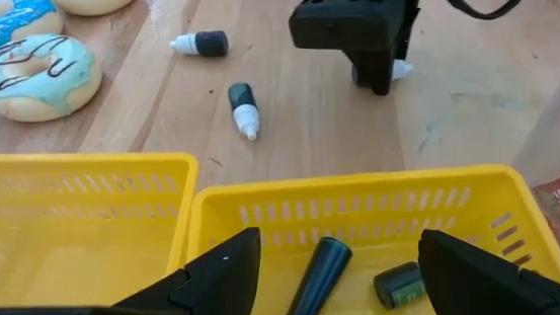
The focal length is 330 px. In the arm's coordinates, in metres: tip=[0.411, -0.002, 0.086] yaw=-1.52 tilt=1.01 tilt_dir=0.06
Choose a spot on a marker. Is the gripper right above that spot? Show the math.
Marker: pixel (310, 289)
Spot straight below the gripper: (330, 310)
Offset right in the image ~ -0.010 m
Offset up in the image ~ 0.007 m
Image right, in the arm's axes = (cos(yaw), sin(yaw)) = (cos(-1.52), sin(-1.52)) = (0.051, -0.999)
Image up, in the arm's axes = (-sin(yaw), cos(yaw)) = (0.999, 0.051)
Move = offset right * image right + offset up * image up = -0.010 * (0.051, -0.999) + 0.007 * (0.999, 0.051) = (0.006, 0.010) m
New position = tip + move = (0.411, -0.002) + (0.006, 0.010) = (0.417, 0.008) m
Distance to move = sqrt(0.006**2 + 0.010**2) = 0.012 m
Lined up (within 0.02 m)? 0.012 < 0.02, so yes
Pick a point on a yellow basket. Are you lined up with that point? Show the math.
Yellow basket: pixel (224, 198)
Spot straight below the gripper: (330, 310)
Offset right in the image ~ -0.048 m
Offset up in the image ~ 0.035 m
Image right, in the arm's axes = (cos(yaw), sin(yaw)) = (cos(-1.52), sin(-1.52)) = (0.051, -0.999)
Image up, in the arm's axes = (-sin(yaw), cos(yaw)) = (0.999, 0.051)
Move = offset right * image right + offset up * image up = -0.048 * (0.051, -0.999) + 0.035 * (0.999, 0.051) = (0.033, 0.050) m
New position = tip + move = (0.411, -0.002) + (0.033, 0.050) = (0.444, 0.048) m
Distance to move = sqrt(0.033**2 + 0.050**2) = 0.060 m
Lined up (within 0.02 m)? 0.060 >= 0.02, so no
